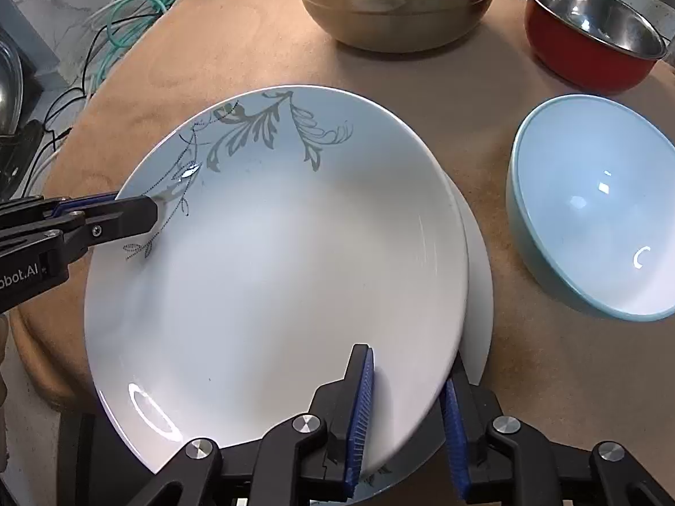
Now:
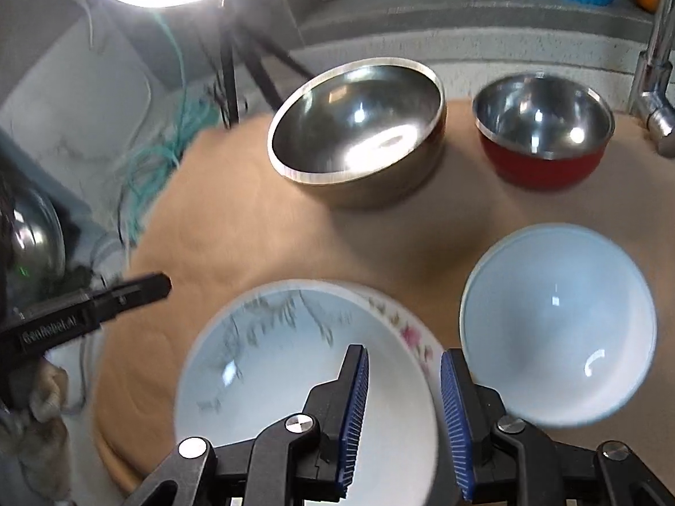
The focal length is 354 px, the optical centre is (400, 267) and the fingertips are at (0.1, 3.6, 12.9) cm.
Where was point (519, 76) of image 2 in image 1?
out of view
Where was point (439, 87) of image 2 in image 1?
out of view
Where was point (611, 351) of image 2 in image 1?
[660, 251]
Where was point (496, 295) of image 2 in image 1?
[549, 151]
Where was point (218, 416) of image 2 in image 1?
[146, 264]
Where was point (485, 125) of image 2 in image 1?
[540, 0]
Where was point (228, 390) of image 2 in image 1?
[166, 225]
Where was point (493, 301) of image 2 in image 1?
[546, 156]
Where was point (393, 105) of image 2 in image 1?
out of view
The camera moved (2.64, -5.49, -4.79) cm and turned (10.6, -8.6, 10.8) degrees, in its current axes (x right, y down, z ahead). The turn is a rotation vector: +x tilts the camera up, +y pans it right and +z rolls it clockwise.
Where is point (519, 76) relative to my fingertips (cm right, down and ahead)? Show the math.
Same point in image 1: out of view, so can't triangulate
Depth by eye ≈ 25.6 cm
Right of the camera ≈ 10.1 cm
Down from the camera ≈ -16.1 cm
Offset = (right, down, depth) − fingertips = (10.1, -16.1, 25.6) − (0.1, 3.6, 12.9) = (10.0, -19.7, 12.7) cm
Between the fingers? no
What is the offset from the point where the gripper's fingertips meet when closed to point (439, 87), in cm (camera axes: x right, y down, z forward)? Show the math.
Same point in image 1: out of view, so can't triangulate
Depth by eye ≈ 24.0 cm
Right of the camera ≈ 2.9 cm
Down from the camera ≈ -13.5 cm
Offset = (right, down, depth) − fingertips = (2.9, -13.5, 24.0) − (0.1, 3.6, 12.9) = (2.8, -17.1, 11.1) cm
Between the fingers? no
